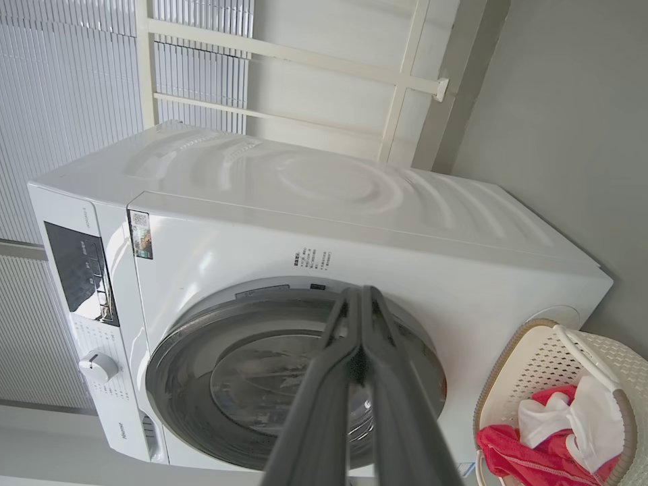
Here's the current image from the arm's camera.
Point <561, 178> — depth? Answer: ~0.711 m
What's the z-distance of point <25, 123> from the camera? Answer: ~1.315 m
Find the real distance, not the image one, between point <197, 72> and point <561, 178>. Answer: ~1.135 m
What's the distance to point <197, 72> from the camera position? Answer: ~1.176 m
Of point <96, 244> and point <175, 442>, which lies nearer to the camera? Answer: Point <96, 244>
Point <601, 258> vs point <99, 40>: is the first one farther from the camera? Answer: Nope
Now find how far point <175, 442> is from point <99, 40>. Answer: ~1.303 m
